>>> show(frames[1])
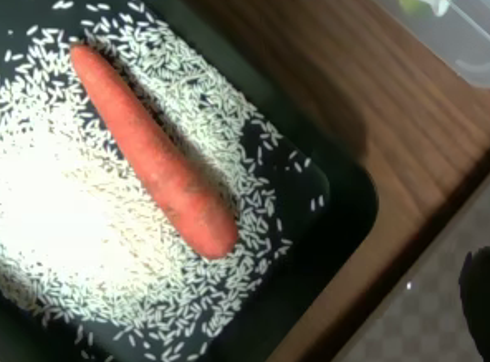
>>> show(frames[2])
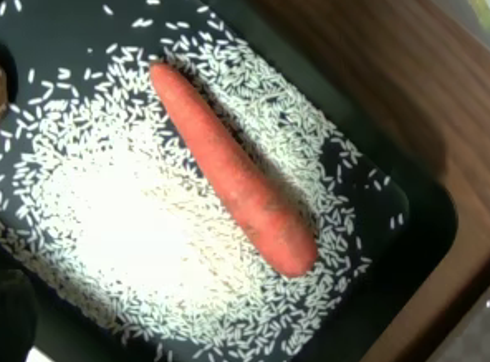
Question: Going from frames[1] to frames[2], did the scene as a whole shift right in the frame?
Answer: Yes

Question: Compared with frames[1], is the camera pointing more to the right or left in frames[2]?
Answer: Left

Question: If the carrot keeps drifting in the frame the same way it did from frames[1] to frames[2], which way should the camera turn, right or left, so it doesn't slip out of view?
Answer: Right

